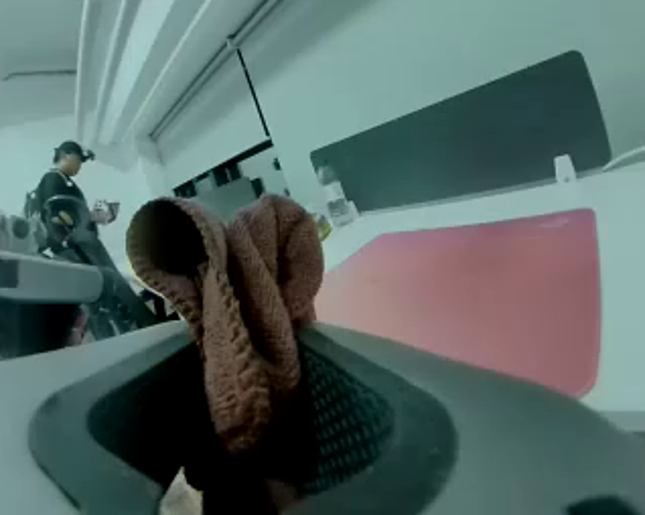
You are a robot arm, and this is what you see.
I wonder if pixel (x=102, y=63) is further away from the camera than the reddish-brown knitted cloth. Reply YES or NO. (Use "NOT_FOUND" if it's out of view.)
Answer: YES
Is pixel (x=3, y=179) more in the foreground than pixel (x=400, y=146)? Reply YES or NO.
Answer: NO
